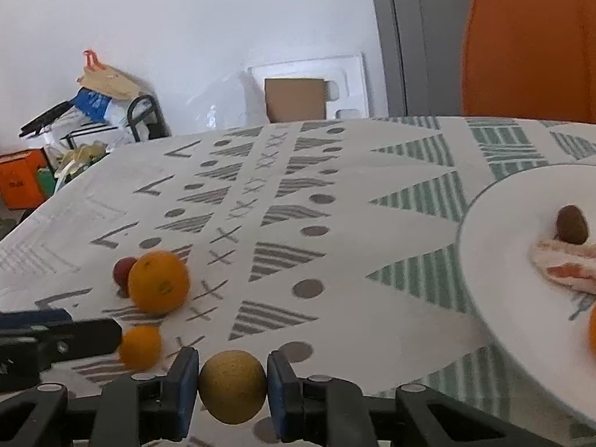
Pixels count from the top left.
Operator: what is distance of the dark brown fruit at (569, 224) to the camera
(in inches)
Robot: 8.0
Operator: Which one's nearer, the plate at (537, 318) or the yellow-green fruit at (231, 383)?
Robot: yellow-green fruit
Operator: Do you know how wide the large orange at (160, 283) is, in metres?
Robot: 0.038
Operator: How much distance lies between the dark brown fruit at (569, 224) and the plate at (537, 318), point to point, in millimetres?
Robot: 72
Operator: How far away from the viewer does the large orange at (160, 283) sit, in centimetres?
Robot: 25.5
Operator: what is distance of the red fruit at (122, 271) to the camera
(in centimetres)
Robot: 28.8
